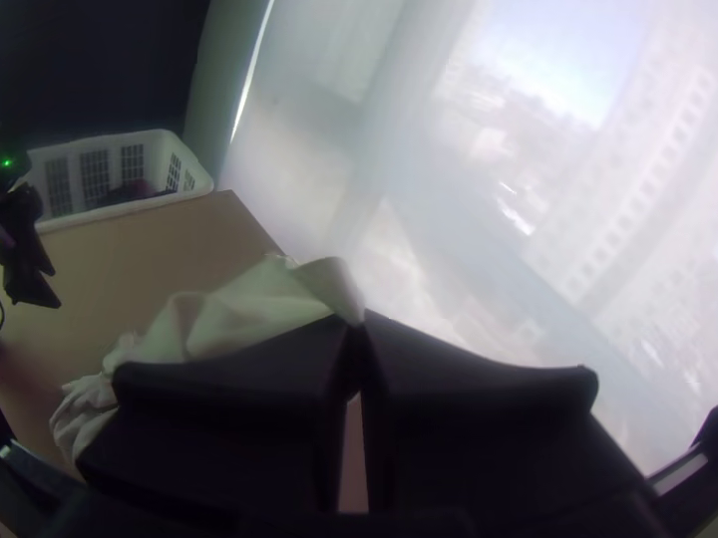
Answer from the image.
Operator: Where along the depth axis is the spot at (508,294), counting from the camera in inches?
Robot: 25.3 inches
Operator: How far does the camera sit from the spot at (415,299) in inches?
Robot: 31.6 inches
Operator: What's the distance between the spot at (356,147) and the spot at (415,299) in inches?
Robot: 15.3 inches
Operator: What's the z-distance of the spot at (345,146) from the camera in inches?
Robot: 31.8 inches
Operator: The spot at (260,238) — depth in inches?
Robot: 29.4 inches
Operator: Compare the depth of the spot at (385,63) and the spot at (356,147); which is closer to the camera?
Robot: the spot at (385,63)
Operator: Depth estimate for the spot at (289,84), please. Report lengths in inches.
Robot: 34.5 inches
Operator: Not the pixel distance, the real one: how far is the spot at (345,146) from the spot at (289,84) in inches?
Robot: 11.6 inches
